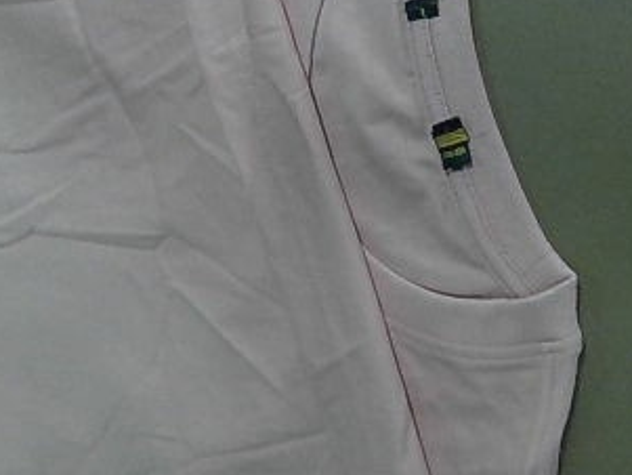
camera to the spot at pixel x=582, y=51 distance pls
In metres, please.
Answer:
0.315
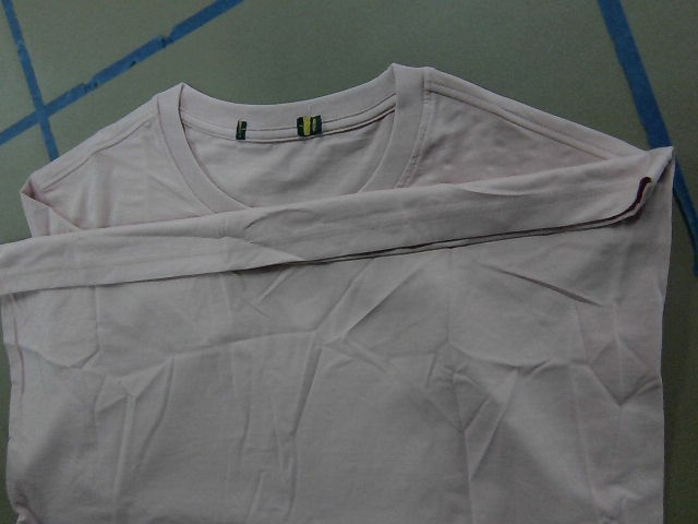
camera to the spot at pixel x=152, y=26 distance pls
In metres, please.
Answer:
0.359
